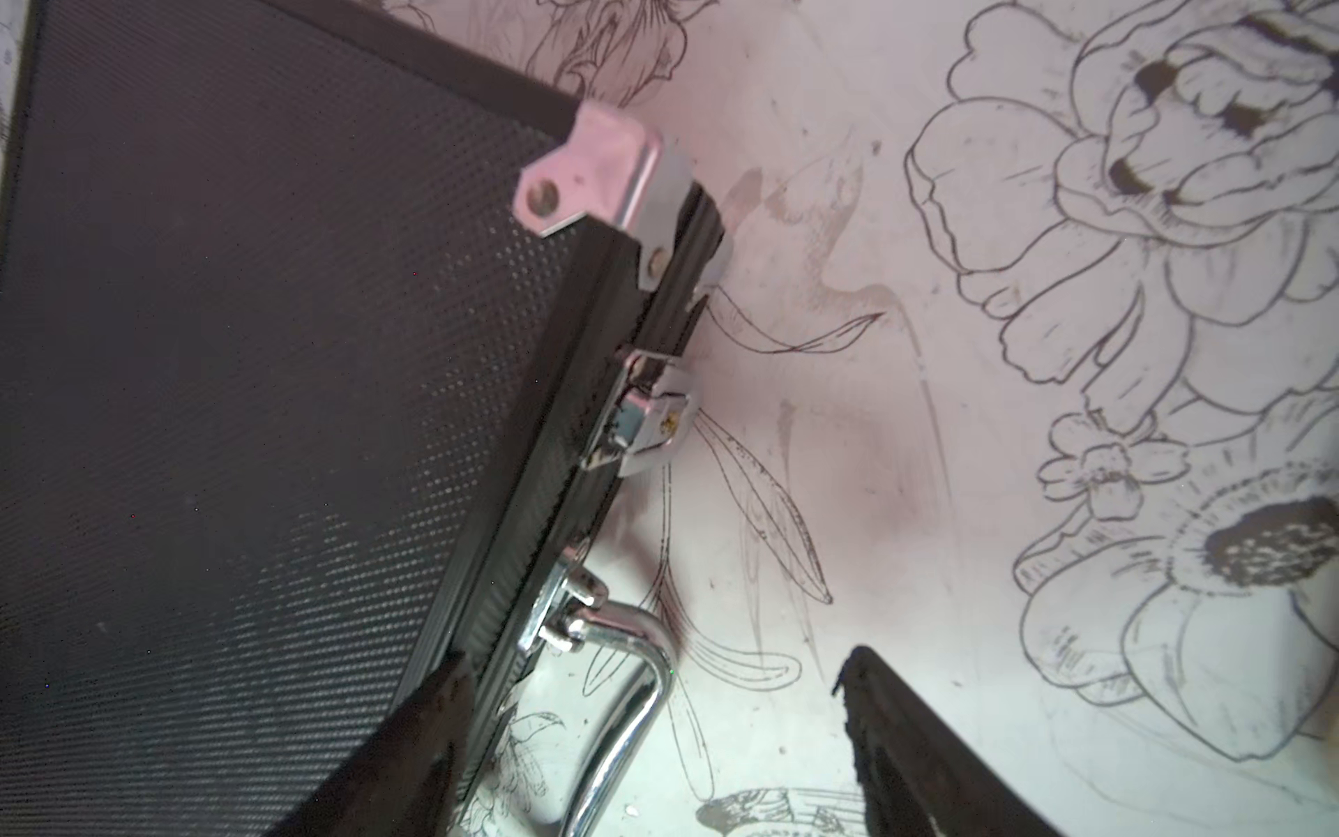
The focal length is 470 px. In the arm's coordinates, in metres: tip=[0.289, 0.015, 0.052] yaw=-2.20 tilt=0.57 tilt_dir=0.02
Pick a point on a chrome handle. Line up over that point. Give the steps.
Chrome handle: pixel (645, 705)
Where the gripper would land: (716, 595)
Error right in the picture ≈ -0.021 m
Error up in the picture ≈ -0.033 m
Picture right, in the arm's axes = (cos(yaw), sin(yaw)) = (cos(-2.20), sin(-2.20)) = (-0.589, -0.808)
Picture up, in the arm's axes = (-sin(yaw), cos(yaw)) = (0.808, -0.589)
Move = error right × picture right + error up × picture up = -0.021 × (-0.589, -0.808) + (-0.033) × (0.808, -0.589) = (-0.014, 0.036) m
Goal = tip + move = (0.289, 0.015) + (-0.014, 0.036) = (0.275, 0.051) m
Distance to move = √((-0.014)² + 0.036²) = 0.039 m
Already lined up (within 0.02 m)? 0.039 ≥ 0.02, so no
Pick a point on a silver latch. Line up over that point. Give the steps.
Silver latch: pixel (653, 427)
Where the gripper would land: (716, 595)
Error right in the picture ≈ -0.006 m
Error up in the picture ≈ 0.047 m
Picture right, in the arm's axes = (cos(yaw), sin(yaw)) = (cos(-2.20), sin(-2.20)) = (-0.589, -0.808)
Picture up, in the arm's axes = (-sin(yaw), cos(yaw)) = (0.808, -0.589)
Move = error right × picture right + error up × picture up = -0.006 × (-0.589, -0.808) + 0.047 × (0.808, -0.589) = (0.042, -0.023) m
Goal = tip + move = (0.289, 0.015) + (0.042, -0.023) = (0.331, -0.008) m
Distance to move = √(0.042² + (-0.023)²) = 0.048 m
Already lined up (within 0.02 m)? 0.048 ≥ 0.02, so no
